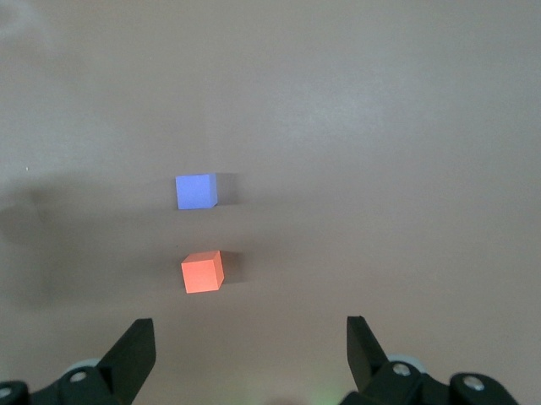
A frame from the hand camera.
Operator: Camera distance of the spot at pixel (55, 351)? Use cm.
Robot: 72.6 centimeters.
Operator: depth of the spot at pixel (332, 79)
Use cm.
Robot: 60.0 centimeters.
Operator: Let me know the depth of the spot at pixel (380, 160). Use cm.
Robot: 62.1 centimeters.
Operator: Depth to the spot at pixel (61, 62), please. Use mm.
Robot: 617 millimeters.
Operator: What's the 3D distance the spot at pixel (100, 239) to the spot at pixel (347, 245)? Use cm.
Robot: 50.9 centimeters.
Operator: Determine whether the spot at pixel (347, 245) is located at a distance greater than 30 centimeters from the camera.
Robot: Yes.
